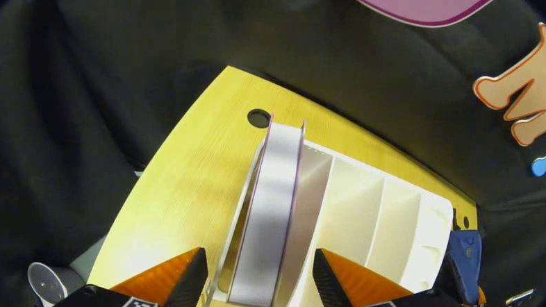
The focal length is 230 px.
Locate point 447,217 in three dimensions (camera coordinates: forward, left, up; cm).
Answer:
(27.9, -30.2, -11.7)

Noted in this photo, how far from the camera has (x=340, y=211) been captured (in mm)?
330

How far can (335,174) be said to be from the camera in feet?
0.915

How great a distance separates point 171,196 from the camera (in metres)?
0.352

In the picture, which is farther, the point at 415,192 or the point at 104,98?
the point at 104,98

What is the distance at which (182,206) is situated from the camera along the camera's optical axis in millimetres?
350

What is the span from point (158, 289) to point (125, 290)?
0.057 feet

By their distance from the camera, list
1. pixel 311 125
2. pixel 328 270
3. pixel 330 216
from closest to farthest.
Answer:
pixel 328 270
pixel 330 216
pixel 311 125

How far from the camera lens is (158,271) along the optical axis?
0.310ft

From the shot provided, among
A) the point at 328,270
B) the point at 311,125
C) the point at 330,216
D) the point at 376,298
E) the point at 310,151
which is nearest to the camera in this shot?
the point at 376,298

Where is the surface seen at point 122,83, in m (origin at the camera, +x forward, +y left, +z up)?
(0.389, 0.331, 0.184)

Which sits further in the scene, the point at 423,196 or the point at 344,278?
the point at 423,196

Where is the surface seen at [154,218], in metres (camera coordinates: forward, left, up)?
(0.322, 0.200, -0.122)

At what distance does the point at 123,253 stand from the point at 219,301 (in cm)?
19.1

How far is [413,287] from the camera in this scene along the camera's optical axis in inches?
9.18

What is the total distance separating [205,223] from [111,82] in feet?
1.318

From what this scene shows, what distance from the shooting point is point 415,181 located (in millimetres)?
553

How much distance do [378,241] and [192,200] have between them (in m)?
0.324

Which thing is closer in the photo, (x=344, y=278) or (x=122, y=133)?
(x=344, y=278)

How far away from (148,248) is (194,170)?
0.181 metres

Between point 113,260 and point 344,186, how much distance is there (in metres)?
0.396

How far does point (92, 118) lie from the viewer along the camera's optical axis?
41.5cm

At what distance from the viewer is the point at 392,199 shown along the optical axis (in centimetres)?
29.7
